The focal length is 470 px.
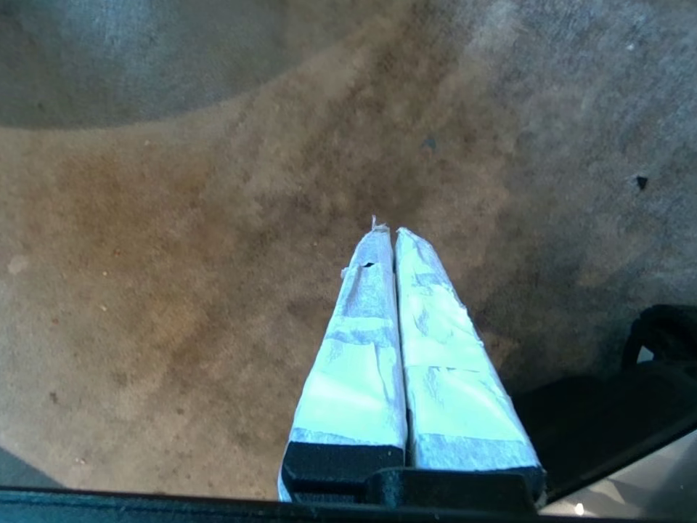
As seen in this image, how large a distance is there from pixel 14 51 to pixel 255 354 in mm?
417

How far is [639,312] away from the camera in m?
0.55

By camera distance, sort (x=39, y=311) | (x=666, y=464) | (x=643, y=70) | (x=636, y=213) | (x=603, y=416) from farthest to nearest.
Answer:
(x=39, y=311)
(x=636, y=213)
(x=643, y=70)
(x=603, y=416)
(x=666, y=464)

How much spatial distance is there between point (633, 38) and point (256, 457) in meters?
0.64

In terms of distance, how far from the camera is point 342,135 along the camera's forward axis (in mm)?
507

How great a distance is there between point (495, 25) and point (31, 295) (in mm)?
606

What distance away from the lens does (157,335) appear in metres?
0.57

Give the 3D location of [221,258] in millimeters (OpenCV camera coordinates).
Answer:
(-148, -3, 546)

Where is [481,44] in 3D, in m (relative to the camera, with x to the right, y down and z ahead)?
(0.134, -0.219, 0.480)

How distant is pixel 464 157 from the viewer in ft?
1.67

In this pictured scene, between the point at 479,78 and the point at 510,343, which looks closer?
the point at 479,78

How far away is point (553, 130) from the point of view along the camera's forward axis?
19.65 inches

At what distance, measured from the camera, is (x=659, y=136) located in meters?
0.50

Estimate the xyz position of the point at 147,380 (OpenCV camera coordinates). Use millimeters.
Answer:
(-253, 150, 590)

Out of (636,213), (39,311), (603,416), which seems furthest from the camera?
(39,311)

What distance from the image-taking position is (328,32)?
48.1 centimetres

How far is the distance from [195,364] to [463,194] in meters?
0.38

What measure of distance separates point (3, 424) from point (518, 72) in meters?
0.76

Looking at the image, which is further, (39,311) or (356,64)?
(39,311)

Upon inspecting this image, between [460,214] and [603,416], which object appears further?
[460,214]

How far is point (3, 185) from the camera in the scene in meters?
0.53

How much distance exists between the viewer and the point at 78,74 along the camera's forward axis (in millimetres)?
499

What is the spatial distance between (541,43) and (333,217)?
276 mm
